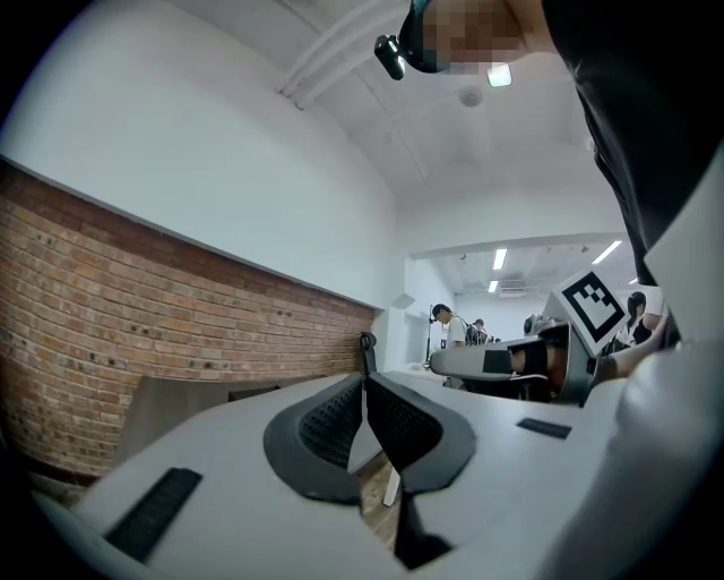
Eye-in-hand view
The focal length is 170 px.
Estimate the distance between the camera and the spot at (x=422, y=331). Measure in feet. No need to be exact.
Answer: 9 ft
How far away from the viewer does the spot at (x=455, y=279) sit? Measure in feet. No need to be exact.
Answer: 15 ft
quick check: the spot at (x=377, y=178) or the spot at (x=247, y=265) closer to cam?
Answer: the spot at (x=247, y=265)
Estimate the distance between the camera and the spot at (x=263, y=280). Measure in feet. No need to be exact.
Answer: 3 ft
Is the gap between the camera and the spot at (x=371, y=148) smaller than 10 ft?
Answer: yes
